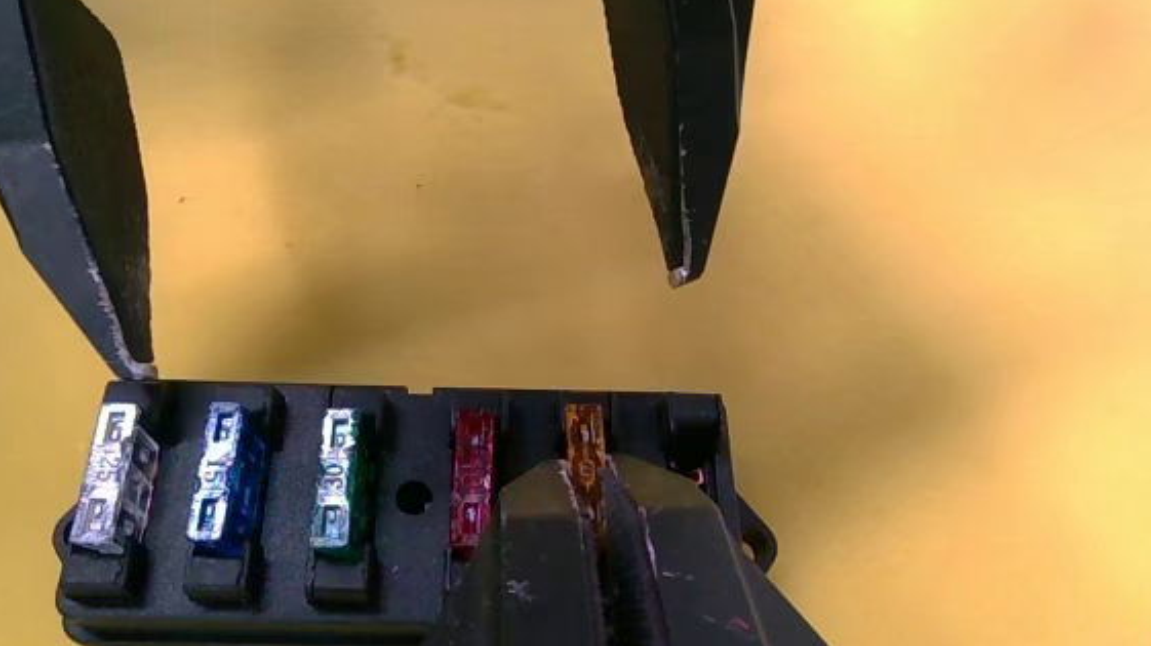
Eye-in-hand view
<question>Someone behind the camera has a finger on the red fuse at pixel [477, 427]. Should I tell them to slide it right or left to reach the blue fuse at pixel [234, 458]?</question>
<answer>left</answer>
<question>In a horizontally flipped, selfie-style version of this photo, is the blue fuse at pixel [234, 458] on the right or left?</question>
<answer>right</answer>
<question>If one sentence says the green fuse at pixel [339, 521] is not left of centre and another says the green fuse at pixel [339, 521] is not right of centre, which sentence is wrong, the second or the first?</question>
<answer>the first</answer>
